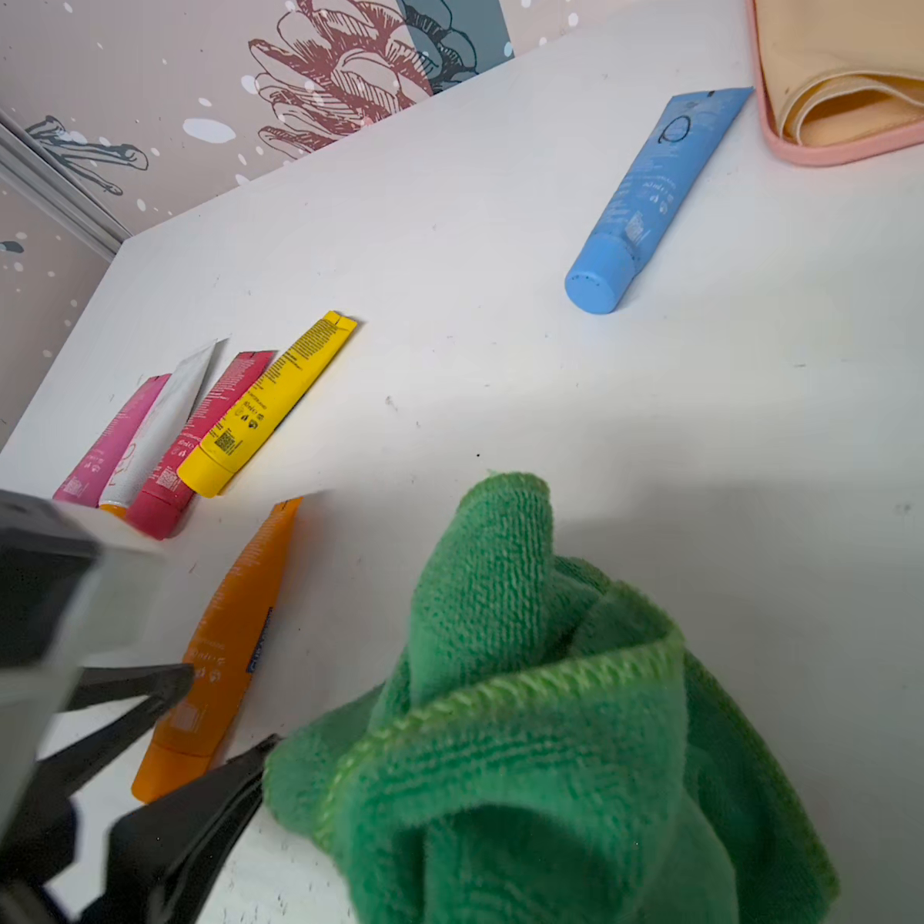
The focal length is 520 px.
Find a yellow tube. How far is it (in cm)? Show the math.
Pixel: (209, 467)
Endpoints: (191, 487), (346, 317)
Size in pixels = √((346 − 191)² + (487 − 317)²) = 230 px
Physical size ≈ 13.4 cm
Depth = focal length × physical size ÷ size in pixels = 520 × 13.4 ÷ 230 = 30.3 cm
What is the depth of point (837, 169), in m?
0.202
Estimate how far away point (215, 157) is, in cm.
57.1
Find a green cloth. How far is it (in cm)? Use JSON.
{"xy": [554, 778], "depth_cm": 5.8}
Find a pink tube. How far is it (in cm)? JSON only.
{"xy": [102, 453], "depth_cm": 41.6}
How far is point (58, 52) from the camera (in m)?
0.511
